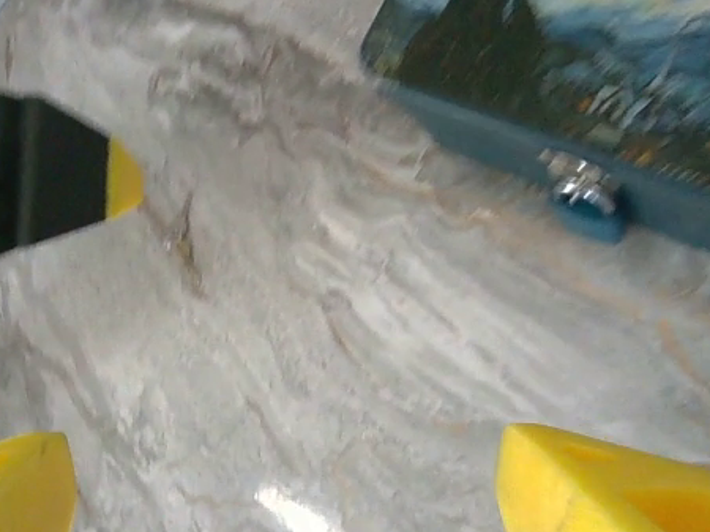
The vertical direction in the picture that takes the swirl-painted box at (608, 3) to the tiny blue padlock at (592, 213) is down.
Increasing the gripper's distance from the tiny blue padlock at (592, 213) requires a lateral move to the left.
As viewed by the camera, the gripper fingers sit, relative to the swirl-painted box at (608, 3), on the left.
